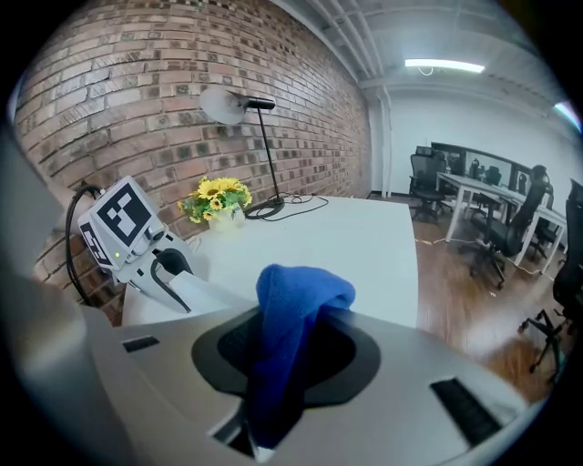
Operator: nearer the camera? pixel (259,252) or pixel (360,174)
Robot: Of pixel (360,174) and pixel (259,252), the one nearer the lens is pixel (259,252).
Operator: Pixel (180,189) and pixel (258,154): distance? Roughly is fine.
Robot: Between pixel (180,189) and pixel (258,154), the distance is 37 centimeters.
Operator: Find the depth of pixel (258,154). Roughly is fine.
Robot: The distance from the camera to pixel (258,154) is 59 centimeters.
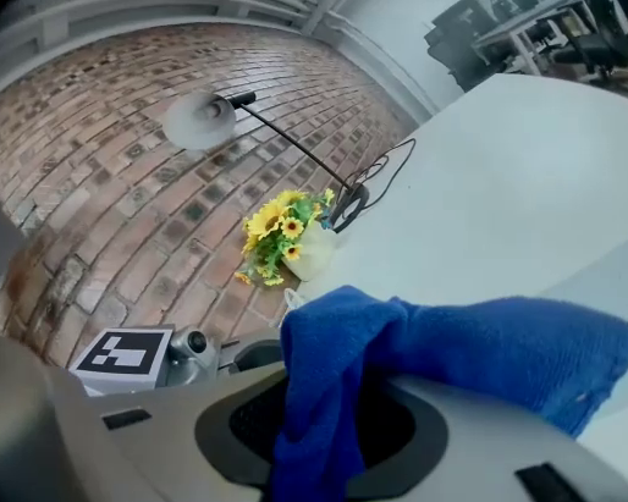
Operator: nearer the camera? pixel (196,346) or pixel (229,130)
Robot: Of pixel (229,130) and pixel (196,346), the one nearer the lens is pixel (196,346).
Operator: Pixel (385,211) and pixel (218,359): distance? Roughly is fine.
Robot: Between pixel (385,211) and pixel (218,359), the distance is 31 centimeters.
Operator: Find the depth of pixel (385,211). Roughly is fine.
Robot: The distance from the camera to pixel (385,211) is 30 centimeters.
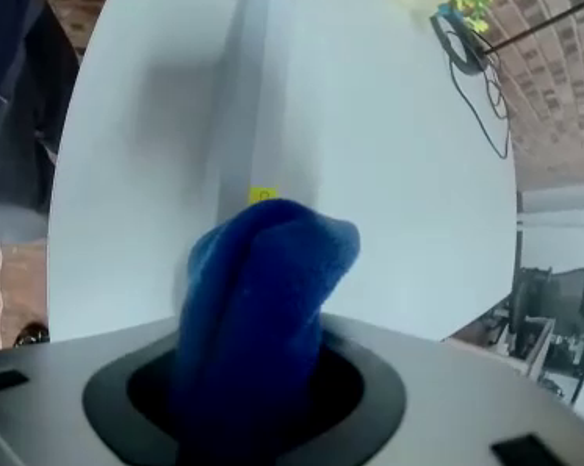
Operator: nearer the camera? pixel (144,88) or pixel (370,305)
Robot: Of pixel (370,305) and pixel (144,88), the one nearer the lens is pixel (144,88).
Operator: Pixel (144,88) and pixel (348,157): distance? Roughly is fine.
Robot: Between pixel (144,88) and pixel (348,157), the distance is 18 centimeters.
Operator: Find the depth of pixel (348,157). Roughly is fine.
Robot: The distance from the camera to pixel (348,157) is 21 centimeters.
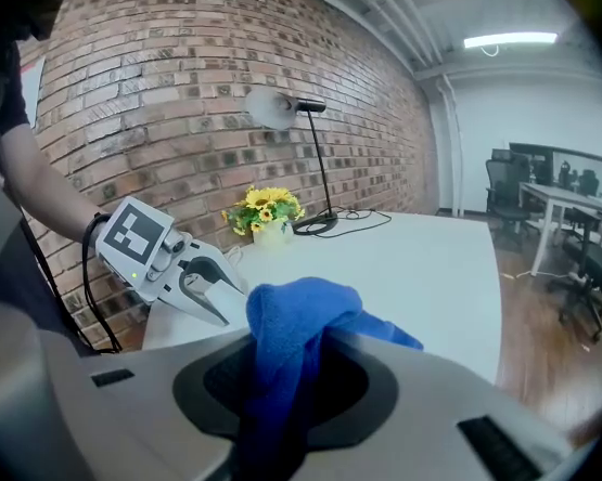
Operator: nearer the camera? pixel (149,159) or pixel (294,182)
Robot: Of pixel (294,182) and pixel (149,159), the one nearer the lens is pixel (149,159).
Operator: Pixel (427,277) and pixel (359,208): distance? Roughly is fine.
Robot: Between pixel (427,277) and pixel (359,208), the distance is 76 centimeters.
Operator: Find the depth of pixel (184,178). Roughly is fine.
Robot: The distance from the camera to pixel (184,178) is 39 centimeters.
